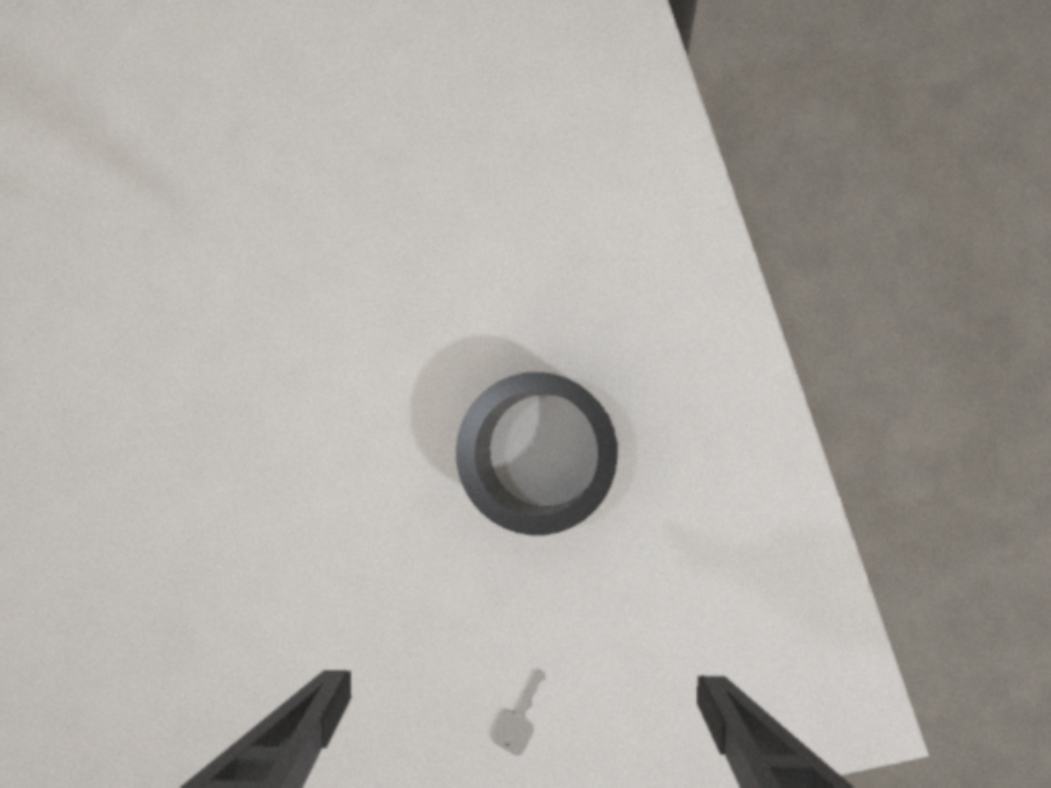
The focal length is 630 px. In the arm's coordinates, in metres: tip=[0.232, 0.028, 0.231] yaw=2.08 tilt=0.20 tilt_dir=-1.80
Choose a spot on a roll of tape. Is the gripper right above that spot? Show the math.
Roll of tape: at (483, 470)
Spot straight below the gripper: (589, 512)
Gap right in the picture ≈ -0.070 m
Gap up in the picture ≈ 0.022 m
Picture right, in the arm's axes = (cos(yaw), sin(yaw)) = (cos(2.08), sin(2.08)) = (-0.487, 0.873)
Picture up, in the arm's axes = (-sin(yaw), cos(yaw)) = (-0.873, -0.487)
Move = gap right × picture right + gap up × picture up = -0.070 × (-0.487, 0.873) + 0.022 × (-0.873, -0.487) = (0.015, -0.072) m
Goal = tip + move = (0.232, 0.028) + (0.015, -0.072) = (0.247, -0.044) m
Distance to move = √(0.015² + (-0.072)²) = 0.074 m
Lined up (within 0.02 m)? 0.074 ≥ 0.02, so no
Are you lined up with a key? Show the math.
Key: at (516, 721)
Spot straight below the gripper: (589, 512)
Gap right in the picture ≈ -0.050 m
Gap up in the picture ≈ -0.147 m
Picture right, in the arm's axes = (cos(yaw), sin(yaw)) = (cos(2.08), sin(2.08)) = (-0.487, 0.873)
Picture up, in the arm's axes = (-sin(yaw), cos(yaw)) = (-0.873, -0.487)
Move = gap right × picture right + gap up × picture up = -0.050 × (-0.487, 0.873) + (-0.147) × (-0.873, -0.487) = (0.153, 0.028) m
Goal = tip + move = (0.232, 0.028) + (0.153, 0.028) = (0.385, 0.056) m
Distance to move = √(0.153² + 0.028²) = 0.156 m
Lined up (within 0.02 m)? 0.156 ≥ 0.02, so no
